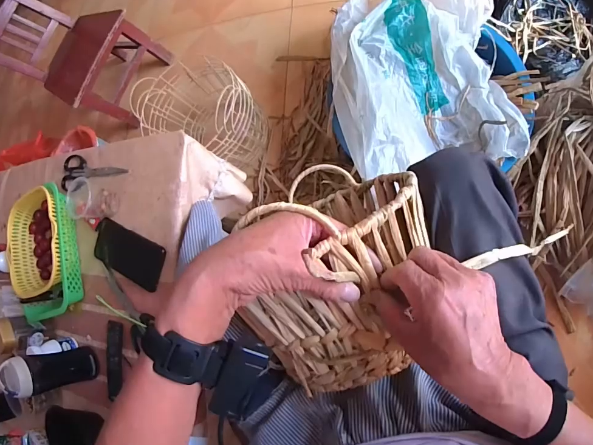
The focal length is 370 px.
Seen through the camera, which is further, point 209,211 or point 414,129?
point 414,129

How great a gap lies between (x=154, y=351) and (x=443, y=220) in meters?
0.324

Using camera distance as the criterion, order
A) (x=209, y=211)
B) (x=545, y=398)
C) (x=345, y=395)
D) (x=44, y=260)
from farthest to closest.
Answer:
1. (x=44, y=260)
2. (x=209, y=211)
3. (x=345, y=395)
4. (x=545, y=398)

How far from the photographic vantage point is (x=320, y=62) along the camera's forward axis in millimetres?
970

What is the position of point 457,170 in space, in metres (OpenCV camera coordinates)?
(0.186, -0.062, 0.402)

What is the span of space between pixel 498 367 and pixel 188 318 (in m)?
0.246

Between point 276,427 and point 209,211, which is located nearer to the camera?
point 276,427

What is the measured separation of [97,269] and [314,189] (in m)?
0.532

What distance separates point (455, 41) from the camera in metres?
0.663

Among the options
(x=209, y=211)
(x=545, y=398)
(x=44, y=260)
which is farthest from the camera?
(x=44, y=260)

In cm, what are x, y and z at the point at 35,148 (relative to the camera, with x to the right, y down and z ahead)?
(-88.3, -25.4, 101.5)

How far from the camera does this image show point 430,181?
1.349 feet

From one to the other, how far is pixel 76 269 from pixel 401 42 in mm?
785

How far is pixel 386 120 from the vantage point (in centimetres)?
65.1

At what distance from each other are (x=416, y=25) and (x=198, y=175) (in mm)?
539

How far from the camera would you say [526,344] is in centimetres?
34.6

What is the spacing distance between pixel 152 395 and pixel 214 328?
7.3 cm

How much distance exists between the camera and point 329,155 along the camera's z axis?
2.956ft

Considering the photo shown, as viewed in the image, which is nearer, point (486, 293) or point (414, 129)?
point (486, 293)

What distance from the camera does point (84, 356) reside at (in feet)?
1.837

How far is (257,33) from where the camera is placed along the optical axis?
40.96 inches

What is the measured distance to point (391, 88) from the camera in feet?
2.274

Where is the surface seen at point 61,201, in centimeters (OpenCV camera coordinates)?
(-43.1, -4.0, 58.4)
